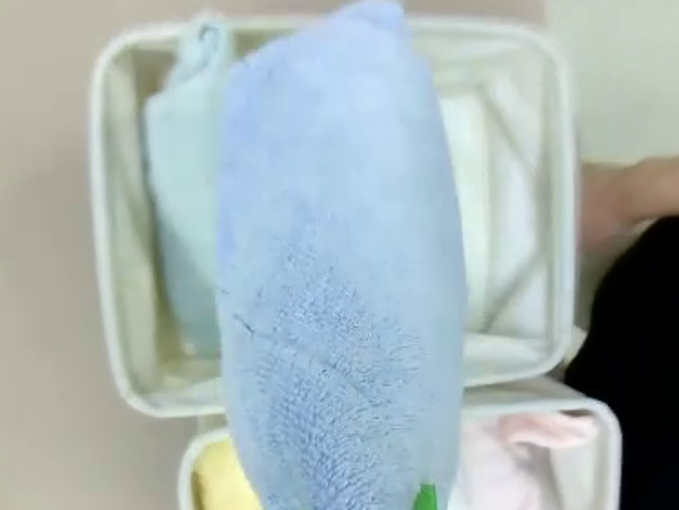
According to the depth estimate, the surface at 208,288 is 413 mm from the camera.
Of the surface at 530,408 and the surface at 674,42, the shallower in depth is the surface at 530,408.
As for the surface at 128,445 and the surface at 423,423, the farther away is the surface at 128,445.
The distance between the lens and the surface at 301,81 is 183 mm.
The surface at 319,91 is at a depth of 180 mm.
